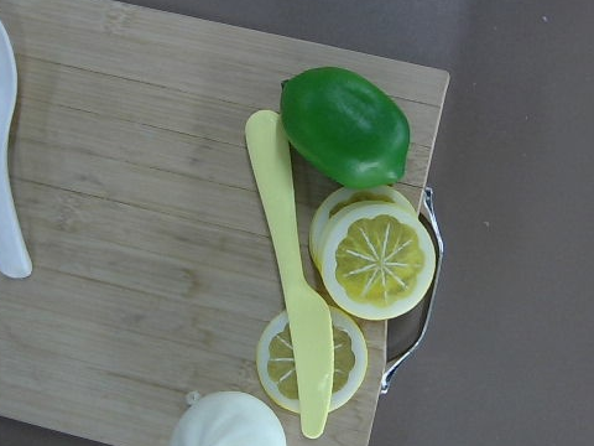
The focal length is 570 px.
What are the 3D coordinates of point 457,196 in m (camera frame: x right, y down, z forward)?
(0.089, -0.015, 0.316)

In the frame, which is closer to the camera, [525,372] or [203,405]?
[203,405]

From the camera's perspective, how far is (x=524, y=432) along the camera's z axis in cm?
31.4

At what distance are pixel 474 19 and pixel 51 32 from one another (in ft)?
0.778

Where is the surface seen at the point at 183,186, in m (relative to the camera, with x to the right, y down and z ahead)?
(-0.062, -0.020, 0.315)

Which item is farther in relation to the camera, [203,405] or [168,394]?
[168,394]

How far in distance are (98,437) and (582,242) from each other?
28.6 centimetres

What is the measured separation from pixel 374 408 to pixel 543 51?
217 millimetres

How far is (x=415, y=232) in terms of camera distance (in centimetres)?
28.8

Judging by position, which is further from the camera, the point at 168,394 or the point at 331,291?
the point at 168,394

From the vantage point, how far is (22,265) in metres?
0.316

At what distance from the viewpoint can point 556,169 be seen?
0.311 metres

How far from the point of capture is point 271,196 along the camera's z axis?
303 millimetres

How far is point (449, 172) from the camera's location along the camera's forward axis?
31.6 cm

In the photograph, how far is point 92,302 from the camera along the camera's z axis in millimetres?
320

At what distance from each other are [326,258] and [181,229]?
0.271 ft

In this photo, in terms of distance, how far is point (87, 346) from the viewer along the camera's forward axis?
32.1 cm

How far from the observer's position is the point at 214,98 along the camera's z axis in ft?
1.027

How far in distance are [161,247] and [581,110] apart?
24.3cm

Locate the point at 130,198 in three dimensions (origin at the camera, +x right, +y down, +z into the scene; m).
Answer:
(-0.091, -0.013, 0.318)

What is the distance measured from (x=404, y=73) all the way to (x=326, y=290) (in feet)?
0.406
